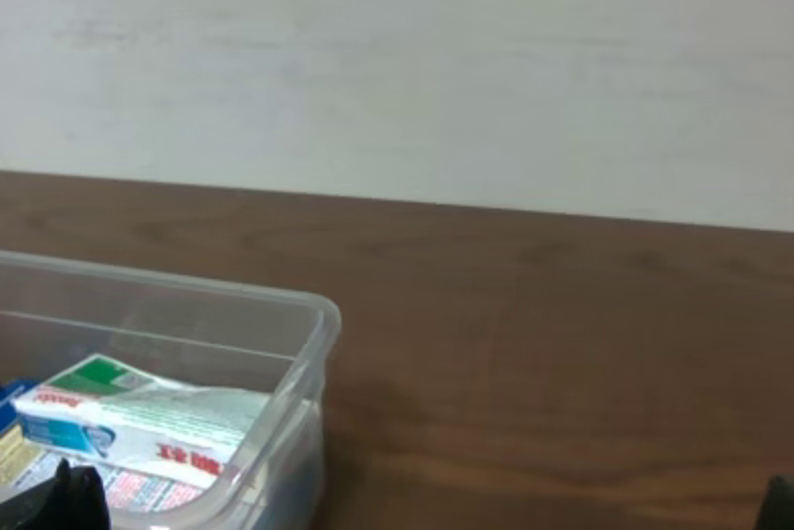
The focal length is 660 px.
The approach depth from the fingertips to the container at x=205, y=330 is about 20 cm.
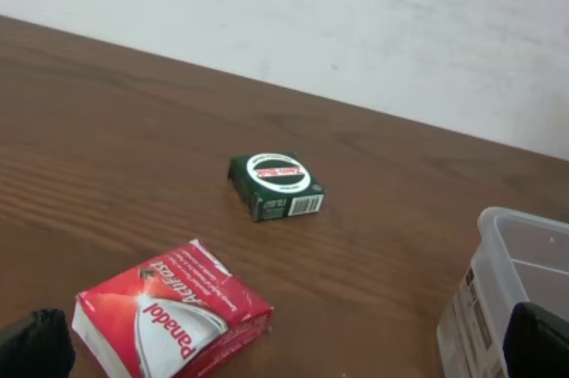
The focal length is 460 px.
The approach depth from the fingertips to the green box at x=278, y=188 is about 26 cm.
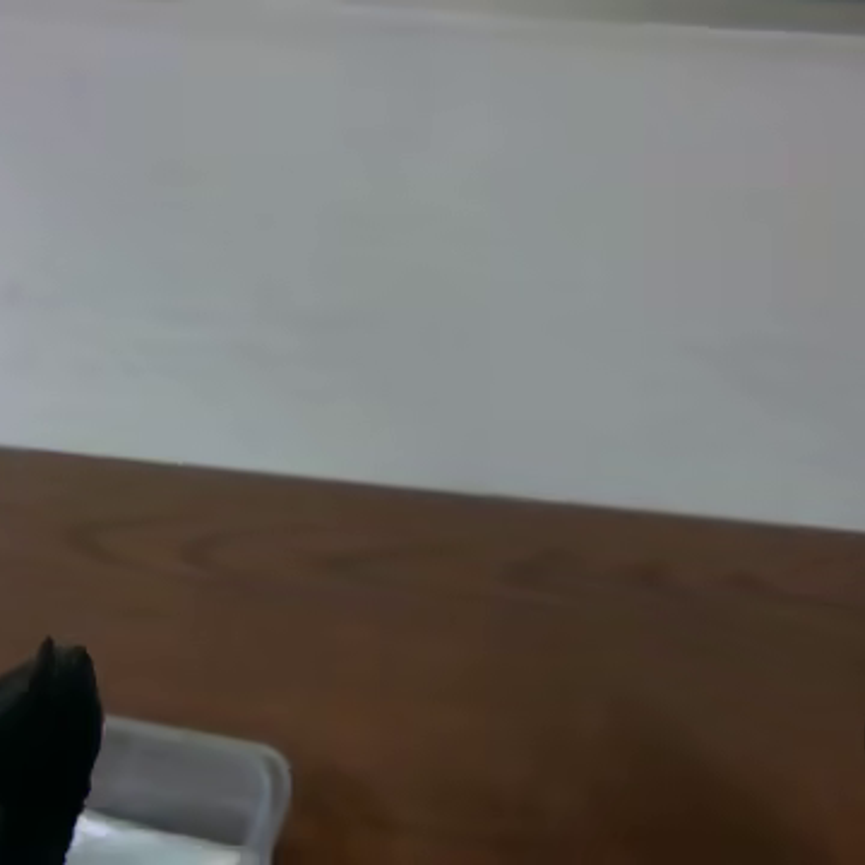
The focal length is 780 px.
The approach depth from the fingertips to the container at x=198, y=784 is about 16 cm.
